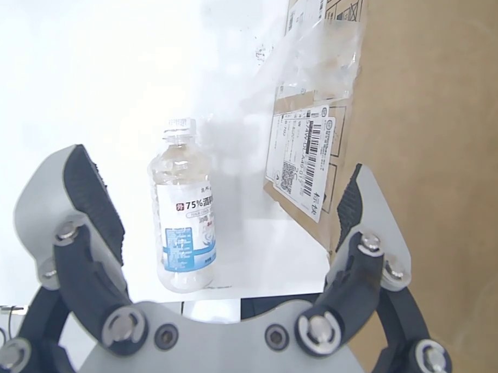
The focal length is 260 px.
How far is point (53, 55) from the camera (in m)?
0.271
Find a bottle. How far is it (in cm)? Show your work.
Pixel: (181, 192)
Endpoints: (176, 119), (187, 291)
Span in pixels = √((187 − 176)² + (291 − 119)²) = 172 px
Physical span ≈ 18.1 cm
Depth = focal length × physical span / span in pixels = 260 × 18.1 / 172 = 27.4 cm
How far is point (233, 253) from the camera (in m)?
0.333
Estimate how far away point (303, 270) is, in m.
0.350
